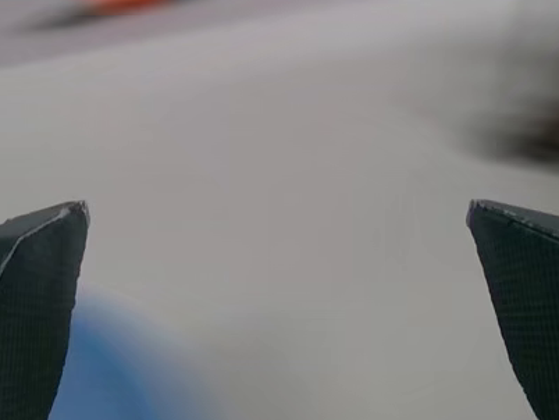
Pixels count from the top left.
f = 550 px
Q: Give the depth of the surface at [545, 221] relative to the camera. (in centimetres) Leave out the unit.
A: 8.7
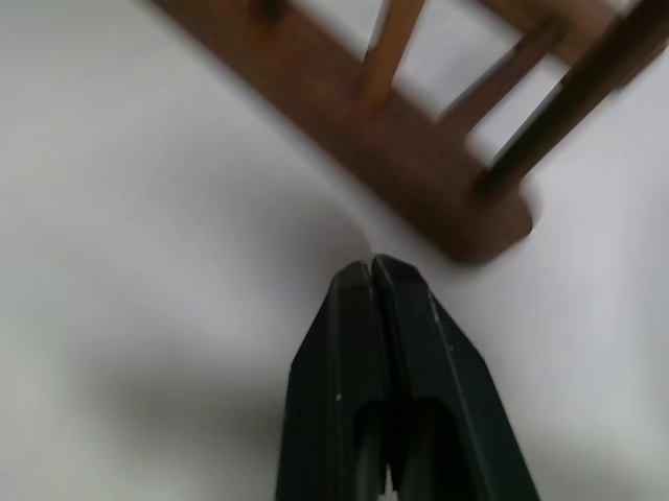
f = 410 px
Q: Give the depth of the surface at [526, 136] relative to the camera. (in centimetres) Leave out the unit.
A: 9.5
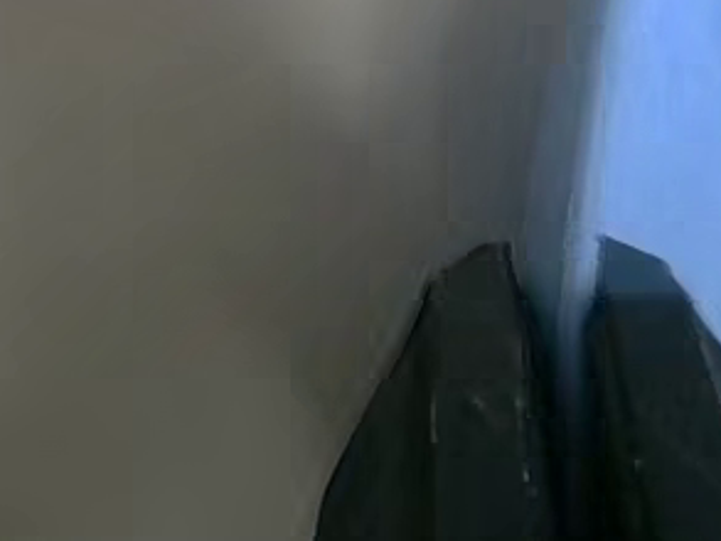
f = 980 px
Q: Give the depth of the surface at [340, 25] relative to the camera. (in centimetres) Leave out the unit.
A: 10.7
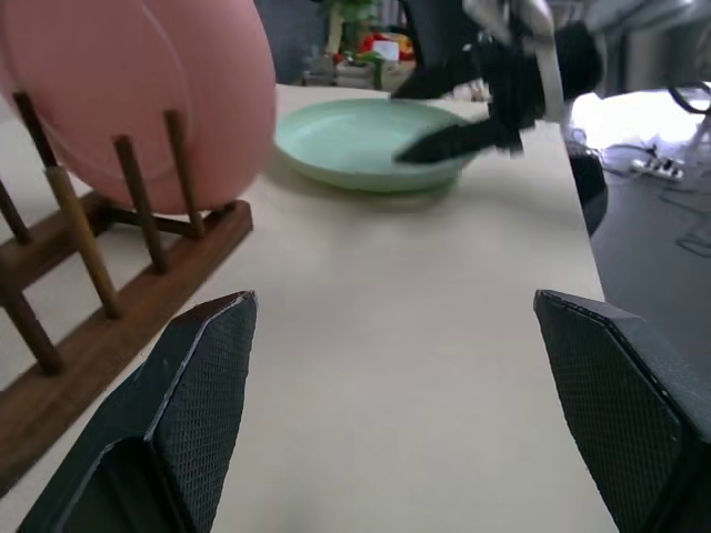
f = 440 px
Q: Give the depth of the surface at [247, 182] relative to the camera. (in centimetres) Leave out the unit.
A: 27.4
